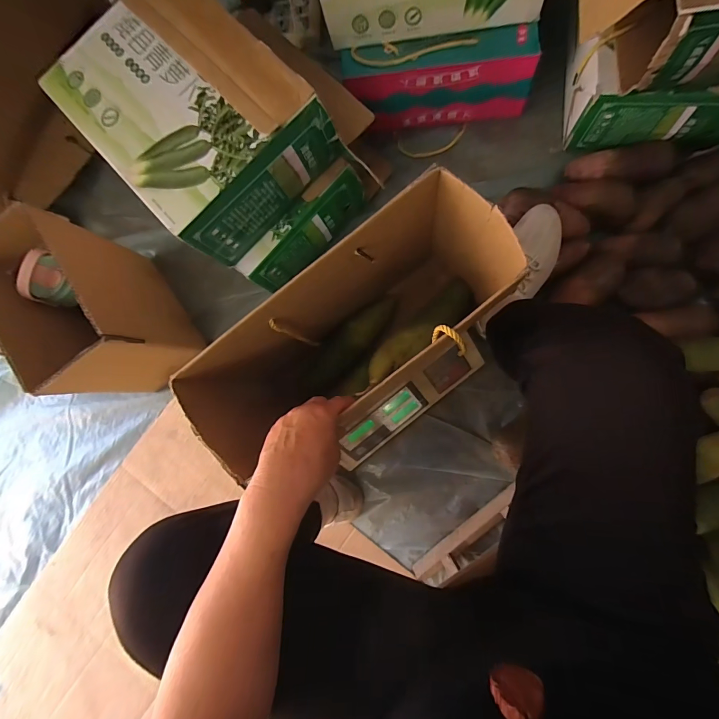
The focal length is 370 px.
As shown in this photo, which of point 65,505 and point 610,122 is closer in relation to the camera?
point 610,122

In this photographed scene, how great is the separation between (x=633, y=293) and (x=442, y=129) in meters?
0.501

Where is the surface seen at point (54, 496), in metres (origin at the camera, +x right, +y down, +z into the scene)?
(-0.665, 0.304, 0.856)

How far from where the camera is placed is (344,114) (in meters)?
0.638

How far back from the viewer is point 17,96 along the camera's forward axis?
3.331 ft

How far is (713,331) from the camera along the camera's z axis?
0.555 metres

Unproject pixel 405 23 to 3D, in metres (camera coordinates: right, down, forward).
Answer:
(0.079, -0.554, 0.612)

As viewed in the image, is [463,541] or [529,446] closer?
[529,446]

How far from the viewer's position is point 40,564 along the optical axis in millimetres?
839

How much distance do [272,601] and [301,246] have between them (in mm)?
557

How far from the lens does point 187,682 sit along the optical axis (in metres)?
0.258

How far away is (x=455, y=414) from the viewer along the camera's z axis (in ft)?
2.287

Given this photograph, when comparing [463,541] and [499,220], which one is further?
[463,541]

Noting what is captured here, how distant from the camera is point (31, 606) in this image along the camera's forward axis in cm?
84.1

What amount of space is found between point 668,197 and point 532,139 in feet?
0.901

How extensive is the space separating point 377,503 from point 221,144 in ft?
2.112

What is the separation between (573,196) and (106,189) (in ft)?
3.220

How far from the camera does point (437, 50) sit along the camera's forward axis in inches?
24.46

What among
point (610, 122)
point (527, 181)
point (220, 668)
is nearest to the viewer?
point (220, 668)

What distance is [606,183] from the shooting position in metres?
0.650

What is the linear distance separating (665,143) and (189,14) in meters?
0.803

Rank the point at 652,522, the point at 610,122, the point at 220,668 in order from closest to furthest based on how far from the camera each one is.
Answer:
the point at 220,668, the point at 652,522, the point at 610,122

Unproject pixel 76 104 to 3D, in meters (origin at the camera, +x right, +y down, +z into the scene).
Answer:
(-0.410, -0.371, 0.576)
